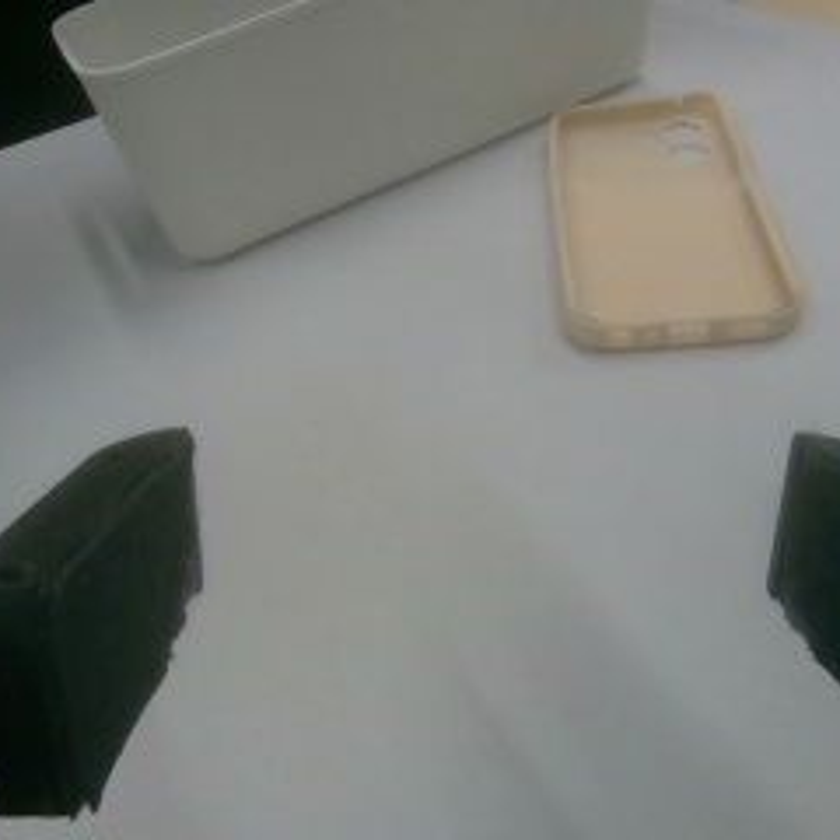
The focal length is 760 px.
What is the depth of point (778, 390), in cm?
24.6
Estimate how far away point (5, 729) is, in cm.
6.7
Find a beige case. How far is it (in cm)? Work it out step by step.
Pixel: (677, 267)
Endpoints: (559, 235), (768, 212)
Span in the image = √((768 − 559)² + (235 − 212)²) = 210 px
True span ≈ 8.3 cm
Depth = focal length × true span / span in the image = 760 × 8.3 / 210 = 30.0 cm
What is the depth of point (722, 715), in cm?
18.3
